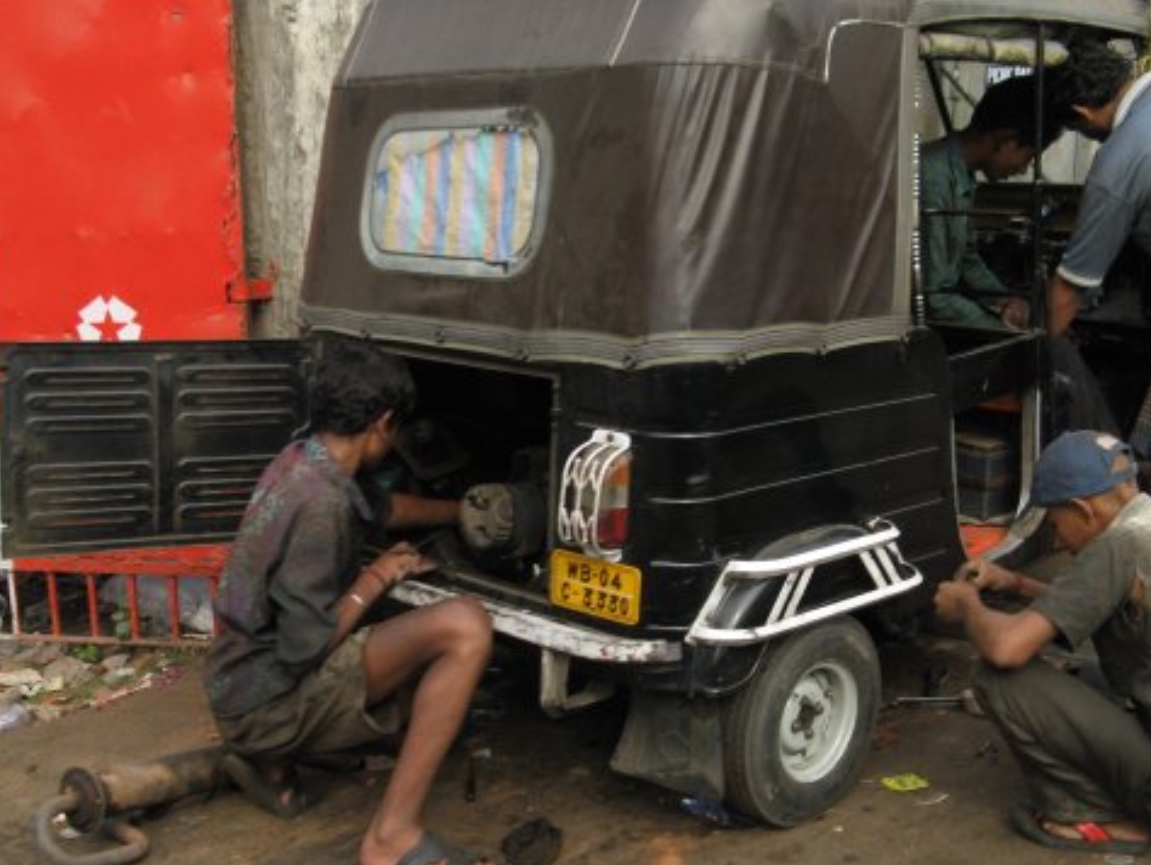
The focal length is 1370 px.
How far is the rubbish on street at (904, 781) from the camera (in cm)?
394.9
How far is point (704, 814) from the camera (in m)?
3.736
